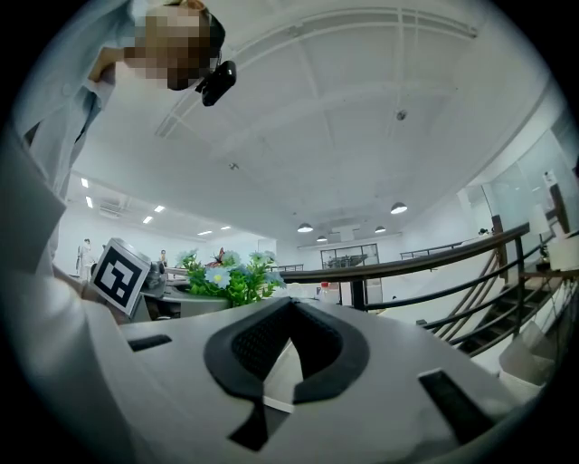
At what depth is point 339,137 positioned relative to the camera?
2599mm

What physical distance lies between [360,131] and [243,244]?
19.663 feet

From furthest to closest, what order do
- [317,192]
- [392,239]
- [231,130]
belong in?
[392,239] > [317,192] > [231,130]

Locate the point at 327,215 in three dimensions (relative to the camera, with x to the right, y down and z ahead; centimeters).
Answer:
(179.8, -67.6, 635.9)

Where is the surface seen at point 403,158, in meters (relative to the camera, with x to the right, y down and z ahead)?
(3.171, -1.987, 2.902)

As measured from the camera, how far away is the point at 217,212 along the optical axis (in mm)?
3288

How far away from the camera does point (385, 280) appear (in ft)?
20.477

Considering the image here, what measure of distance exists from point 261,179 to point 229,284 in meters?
4.088

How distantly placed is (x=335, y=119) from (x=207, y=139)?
260.7cm

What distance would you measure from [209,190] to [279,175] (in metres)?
1.935

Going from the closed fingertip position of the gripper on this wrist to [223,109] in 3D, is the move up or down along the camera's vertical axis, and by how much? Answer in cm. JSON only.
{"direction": "up", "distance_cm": 212.5}

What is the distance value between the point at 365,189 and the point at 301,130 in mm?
3239

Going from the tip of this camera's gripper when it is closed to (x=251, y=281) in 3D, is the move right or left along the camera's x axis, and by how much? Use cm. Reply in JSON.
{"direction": "left", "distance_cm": 6.2}

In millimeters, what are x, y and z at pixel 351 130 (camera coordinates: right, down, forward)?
(1303, -2113, 2391)

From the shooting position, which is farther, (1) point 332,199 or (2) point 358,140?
(1) point 332,199

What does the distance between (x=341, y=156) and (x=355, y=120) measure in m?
1.034

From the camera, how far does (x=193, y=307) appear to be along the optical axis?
0.483 feet

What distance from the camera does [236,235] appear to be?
250.88 inches

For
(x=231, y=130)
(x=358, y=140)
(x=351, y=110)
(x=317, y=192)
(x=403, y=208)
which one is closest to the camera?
(x=351, y=110)

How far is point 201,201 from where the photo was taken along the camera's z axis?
2892mm

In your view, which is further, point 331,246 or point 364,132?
point 331,246

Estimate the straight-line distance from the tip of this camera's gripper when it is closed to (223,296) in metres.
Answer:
0.146

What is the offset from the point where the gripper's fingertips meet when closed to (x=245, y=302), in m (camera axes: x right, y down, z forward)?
(-0.068, 0.070, 0.103)

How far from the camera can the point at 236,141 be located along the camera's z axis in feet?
8.247

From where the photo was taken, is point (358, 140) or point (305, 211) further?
point (305, 211)

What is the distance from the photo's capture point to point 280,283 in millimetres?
240

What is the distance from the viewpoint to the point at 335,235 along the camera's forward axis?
6.582 m
